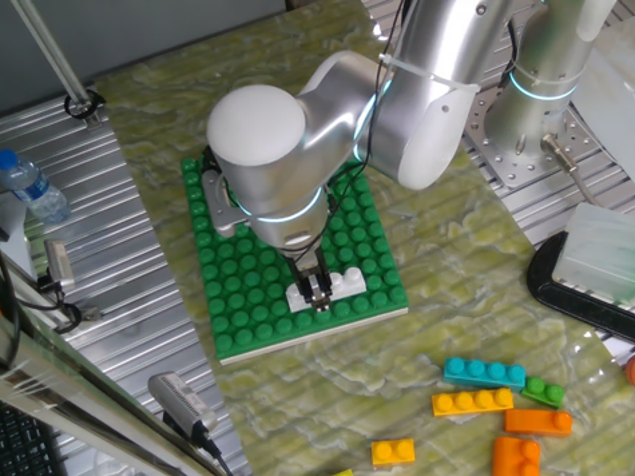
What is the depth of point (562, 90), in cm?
106.5
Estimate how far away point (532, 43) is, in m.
1.004
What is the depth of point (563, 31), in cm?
95.1
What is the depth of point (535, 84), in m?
1.058
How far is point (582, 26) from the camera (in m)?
0.926
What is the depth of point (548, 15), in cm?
95.0
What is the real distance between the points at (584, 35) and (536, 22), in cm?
8.4
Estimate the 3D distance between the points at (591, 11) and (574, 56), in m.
0.110
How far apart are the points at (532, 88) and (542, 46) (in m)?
0.092
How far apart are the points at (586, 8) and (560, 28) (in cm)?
6.4
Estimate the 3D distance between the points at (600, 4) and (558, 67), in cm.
14.4
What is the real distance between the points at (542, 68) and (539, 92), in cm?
5.5
